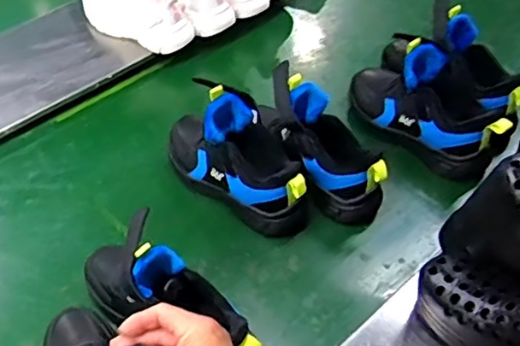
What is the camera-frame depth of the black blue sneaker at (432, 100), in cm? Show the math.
Edge pixels: (363, 69), (481, 175)
True span parallel to the image plane ≈ 23.0 cm
Span in pixels = √((481 − 363)² + (175 − 69)²) = 159 px
Focal length ≈ 550 px
Distance = focal length × true span ÷ span in pixels = 550 × 23.0 ÷ 159 = 79.6 cm
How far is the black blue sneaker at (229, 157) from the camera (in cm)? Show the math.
Edge pixels: (171, 127), (308, 218)
True span parallel to the image plane ≈ 21.9 cm
Span in pixels = √((308 − 171)² + (218 − 127)²) = 164 px
Distance = focal length × true span ÷ span in pixels = 550 × 21.9 ÷ 164 = 73.4 cm
